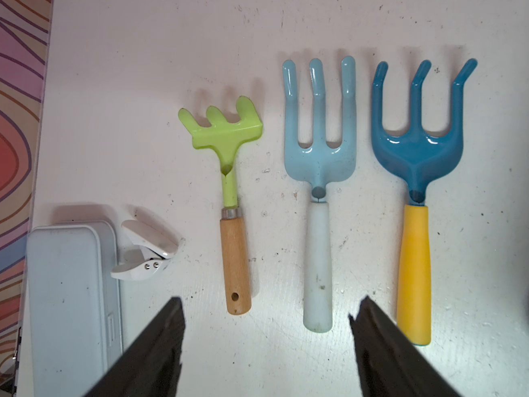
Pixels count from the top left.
<question>is the blue fork seen at x=319, y=163 more right than the gripper fingers
1. Yes 2. No</question>
<answer>1. Yes</answer>
